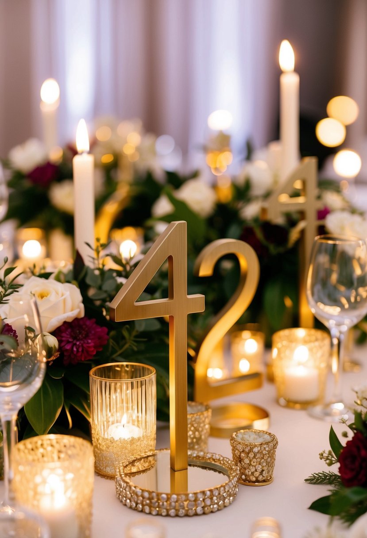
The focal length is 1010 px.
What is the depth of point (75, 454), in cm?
101.1
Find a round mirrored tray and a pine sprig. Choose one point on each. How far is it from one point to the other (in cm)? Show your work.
Round mirrored tray: at (179, 485), depth ≈ 110.4 cm
Pine sprig: at (324, 478), depth ≈ 114.0 cm
Gap in the image plane ≈ 16.4 cm
Depth gap = 114.0 − 110.4 = 3.6 cm
Straight-line distance = √(gap in the image plane² + depth gap²) = √(16.4² + 3.6²) = 16.8 cm
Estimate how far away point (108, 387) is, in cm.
114.3
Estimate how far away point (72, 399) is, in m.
1.207
